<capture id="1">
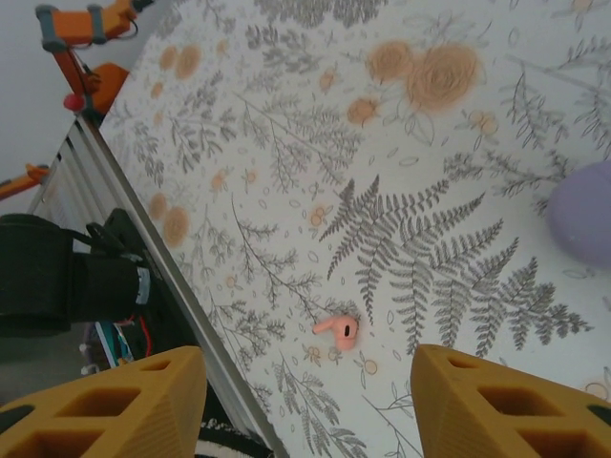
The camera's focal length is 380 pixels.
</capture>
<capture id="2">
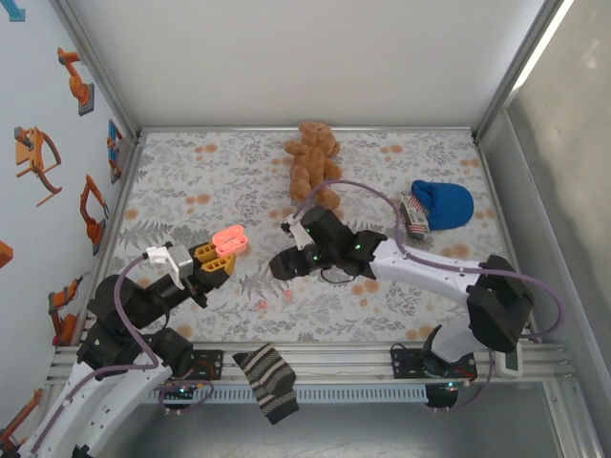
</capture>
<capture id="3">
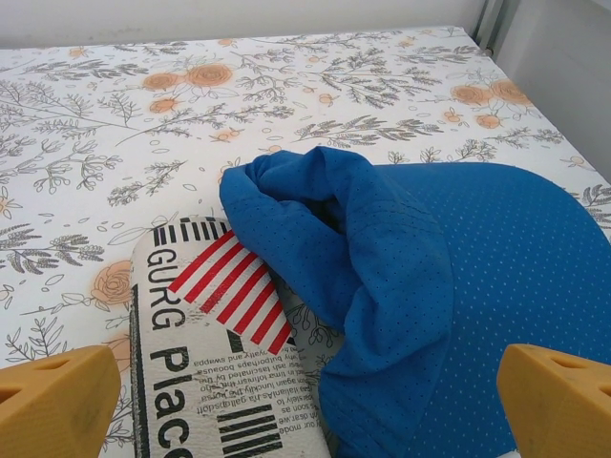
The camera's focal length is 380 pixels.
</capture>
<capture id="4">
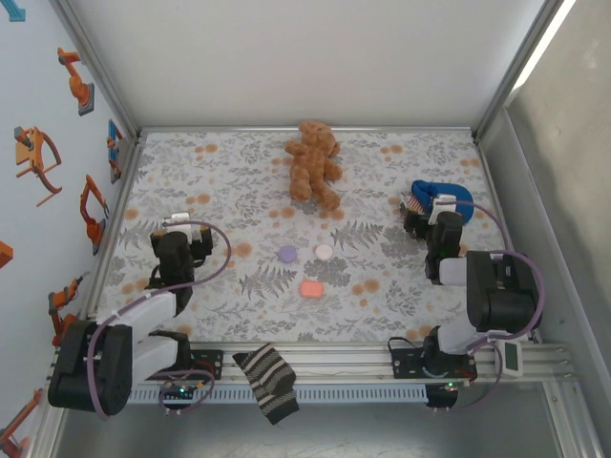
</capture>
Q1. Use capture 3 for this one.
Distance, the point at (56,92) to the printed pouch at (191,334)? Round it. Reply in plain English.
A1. Looks like 28 cm.

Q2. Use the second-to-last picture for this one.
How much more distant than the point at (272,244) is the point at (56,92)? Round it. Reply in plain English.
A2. The point at (56,92) sits 15 cm further back.

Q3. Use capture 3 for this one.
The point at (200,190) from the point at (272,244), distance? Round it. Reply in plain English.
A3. Close to 10 cm.

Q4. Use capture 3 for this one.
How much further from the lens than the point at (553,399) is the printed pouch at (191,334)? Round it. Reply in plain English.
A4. Close to 6 cm.

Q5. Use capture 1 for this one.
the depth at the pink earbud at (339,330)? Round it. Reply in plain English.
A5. Somewhere near 24 cm.

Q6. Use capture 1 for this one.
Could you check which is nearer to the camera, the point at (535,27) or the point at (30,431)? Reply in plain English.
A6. That's the point at (30,431).

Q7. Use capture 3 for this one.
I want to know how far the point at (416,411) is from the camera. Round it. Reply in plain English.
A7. It's about 13 cm away.

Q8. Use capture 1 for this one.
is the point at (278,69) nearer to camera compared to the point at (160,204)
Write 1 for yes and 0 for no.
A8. 1

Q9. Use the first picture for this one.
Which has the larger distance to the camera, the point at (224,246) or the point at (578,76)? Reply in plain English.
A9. The point at (224,246) is further.

